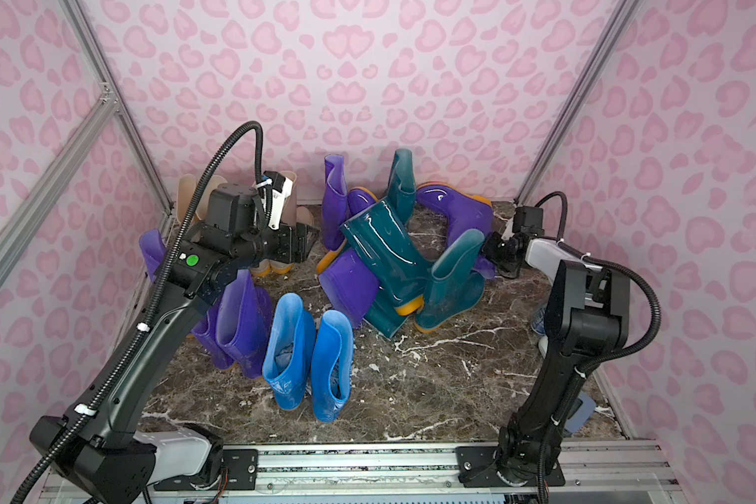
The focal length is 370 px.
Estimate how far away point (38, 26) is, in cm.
73.7
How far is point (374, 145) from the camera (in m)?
1.116
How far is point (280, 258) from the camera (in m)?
0.619
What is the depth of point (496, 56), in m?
0.917
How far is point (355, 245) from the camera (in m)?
0.909
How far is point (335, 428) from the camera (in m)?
0.803
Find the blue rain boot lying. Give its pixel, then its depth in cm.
(335, 341), 65.8 cm
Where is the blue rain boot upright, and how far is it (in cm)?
(289, 321), 76.8 cm
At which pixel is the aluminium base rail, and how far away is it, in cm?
(642, 466), 76.7 cm
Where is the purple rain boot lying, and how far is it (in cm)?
(339, 205), 90.7 cm
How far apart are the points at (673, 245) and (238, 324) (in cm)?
87.1
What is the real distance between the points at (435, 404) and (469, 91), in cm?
78.5
